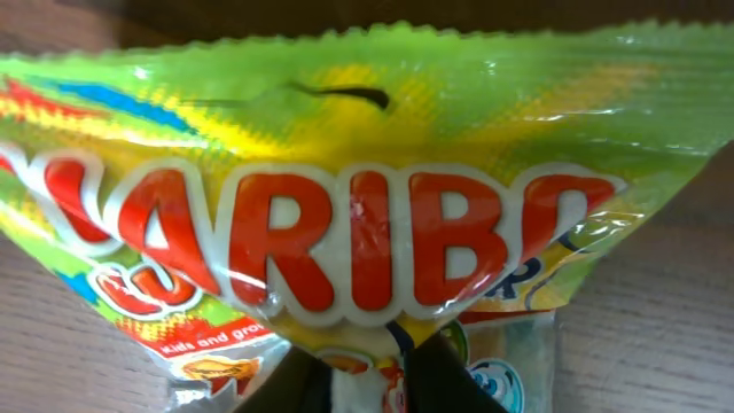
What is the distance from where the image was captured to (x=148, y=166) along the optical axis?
6.8 centimetres

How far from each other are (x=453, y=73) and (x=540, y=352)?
0.272 feet

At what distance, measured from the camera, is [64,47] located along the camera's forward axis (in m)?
0.085

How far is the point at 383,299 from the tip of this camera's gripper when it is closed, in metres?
0.037

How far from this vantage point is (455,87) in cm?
7.5

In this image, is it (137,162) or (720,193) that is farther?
(720,193)

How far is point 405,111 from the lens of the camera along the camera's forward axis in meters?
0.075

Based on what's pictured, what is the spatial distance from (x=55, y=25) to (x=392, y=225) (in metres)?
0.089

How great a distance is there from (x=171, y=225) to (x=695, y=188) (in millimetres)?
119

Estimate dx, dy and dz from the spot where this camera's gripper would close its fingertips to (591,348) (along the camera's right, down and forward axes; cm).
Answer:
(6.8, 0.8, 1.5)

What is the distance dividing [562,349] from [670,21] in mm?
88

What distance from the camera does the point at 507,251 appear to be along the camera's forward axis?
67 millimetres

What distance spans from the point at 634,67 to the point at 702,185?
3.9 cm

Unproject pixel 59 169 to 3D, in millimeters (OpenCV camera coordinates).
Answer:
(-56, -7, 67)

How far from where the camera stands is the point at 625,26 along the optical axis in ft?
0.257

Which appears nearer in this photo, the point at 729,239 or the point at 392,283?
the point at 392,283

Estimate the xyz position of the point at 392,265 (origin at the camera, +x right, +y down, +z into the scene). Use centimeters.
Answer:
(0.5, 1.0, 6.2)

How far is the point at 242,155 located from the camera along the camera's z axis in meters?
0.071

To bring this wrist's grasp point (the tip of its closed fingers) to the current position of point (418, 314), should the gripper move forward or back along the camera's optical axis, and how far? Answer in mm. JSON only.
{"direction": "back", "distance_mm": 30}

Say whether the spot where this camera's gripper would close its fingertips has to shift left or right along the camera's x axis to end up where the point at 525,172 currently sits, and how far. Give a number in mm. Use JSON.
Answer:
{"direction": "right", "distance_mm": 31}

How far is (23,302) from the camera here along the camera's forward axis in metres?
0.113

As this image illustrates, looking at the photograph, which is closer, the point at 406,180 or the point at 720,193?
the point at 406,180

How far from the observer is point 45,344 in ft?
0.389

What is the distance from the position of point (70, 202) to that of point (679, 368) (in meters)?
0.163

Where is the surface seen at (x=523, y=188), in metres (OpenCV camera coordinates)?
(0.030, -0.003, 0.069)
